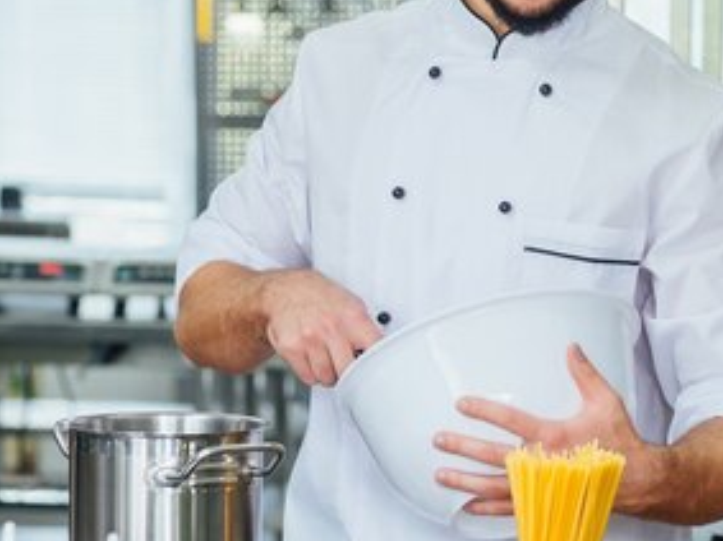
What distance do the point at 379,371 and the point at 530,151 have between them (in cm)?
46

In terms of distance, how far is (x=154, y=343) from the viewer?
222 inches

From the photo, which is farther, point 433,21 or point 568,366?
point 433,21

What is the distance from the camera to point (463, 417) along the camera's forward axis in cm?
226

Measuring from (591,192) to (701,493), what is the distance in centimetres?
37

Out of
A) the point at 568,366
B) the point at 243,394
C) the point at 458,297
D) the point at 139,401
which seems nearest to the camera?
the point at 568,366

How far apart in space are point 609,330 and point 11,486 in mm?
4743

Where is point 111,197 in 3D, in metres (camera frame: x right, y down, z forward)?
(-0.79, -0.23, 8.20)

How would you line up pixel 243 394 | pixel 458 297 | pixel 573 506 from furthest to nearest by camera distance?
1. pixel 243 394
2. pixel 458 297
3. pixel 573 506

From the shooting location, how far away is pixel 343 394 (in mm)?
2305

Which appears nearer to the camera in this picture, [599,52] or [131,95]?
[599,52]

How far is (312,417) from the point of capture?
2.72 meters

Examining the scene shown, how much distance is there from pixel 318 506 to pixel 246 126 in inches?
161

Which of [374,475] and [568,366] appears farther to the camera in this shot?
[374,475]

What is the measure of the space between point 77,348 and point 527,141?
3108 millimetres

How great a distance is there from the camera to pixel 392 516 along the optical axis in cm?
265

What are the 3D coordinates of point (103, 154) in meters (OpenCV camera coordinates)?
(-0.82, -0.37, 8.23)

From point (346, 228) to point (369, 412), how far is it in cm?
47

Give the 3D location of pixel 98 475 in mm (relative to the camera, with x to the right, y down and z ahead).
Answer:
(-208, 162, 2055)

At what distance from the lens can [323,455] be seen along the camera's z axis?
2.72 metres

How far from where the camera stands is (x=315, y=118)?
9.14ft

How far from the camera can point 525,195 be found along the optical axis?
8.64 ft

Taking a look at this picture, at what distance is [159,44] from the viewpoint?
816 cm
